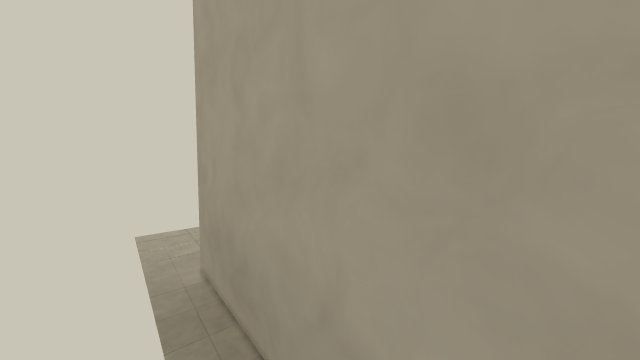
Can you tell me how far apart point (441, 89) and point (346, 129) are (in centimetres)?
32.2

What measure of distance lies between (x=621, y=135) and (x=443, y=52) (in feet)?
1.167

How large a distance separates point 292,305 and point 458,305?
800 mm

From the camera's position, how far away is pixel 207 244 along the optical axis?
7.322ft

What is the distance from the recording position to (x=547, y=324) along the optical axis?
470mm

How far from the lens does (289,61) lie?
1.078 meters

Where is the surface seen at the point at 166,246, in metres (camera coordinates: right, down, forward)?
(-1.856, 0.804, 2.978)

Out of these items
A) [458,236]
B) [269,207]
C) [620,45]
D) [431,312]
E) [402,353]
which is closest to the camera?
[620,45]

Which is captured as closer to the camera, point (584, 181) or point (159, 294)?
point (584, 181)

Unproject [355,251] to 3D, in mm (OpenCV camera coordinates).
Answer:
(121, 244, 841)

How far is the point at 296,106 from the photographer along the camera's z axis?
3.467ft

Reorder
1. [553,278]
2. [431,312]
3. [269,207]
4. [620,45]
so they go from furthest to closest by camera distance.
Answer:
[269,207] > [431,312] > [553,278] > [620,45]

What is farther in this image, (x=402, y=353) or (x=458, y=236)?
(x=402, y=353)

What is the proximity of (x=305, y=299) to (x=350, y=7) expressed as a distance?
1135mm

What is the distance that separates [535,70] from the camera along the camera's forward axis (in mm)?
463

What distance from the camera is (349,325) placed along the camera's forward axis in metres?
0.884

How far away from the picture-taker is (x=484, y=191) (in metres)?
0.538

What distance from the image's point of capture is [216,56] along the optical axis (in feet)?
5.827

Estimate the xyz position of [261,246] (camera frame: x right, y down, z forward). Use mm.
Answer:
(-330, 376, 1392)

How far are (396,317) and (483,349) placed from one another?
22.6 cm

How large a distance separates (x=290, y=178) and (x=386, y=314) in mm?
653

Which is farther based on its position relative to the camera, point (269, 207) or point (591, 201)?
point (269, 207)

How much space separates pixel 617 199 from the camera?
0.396 metres
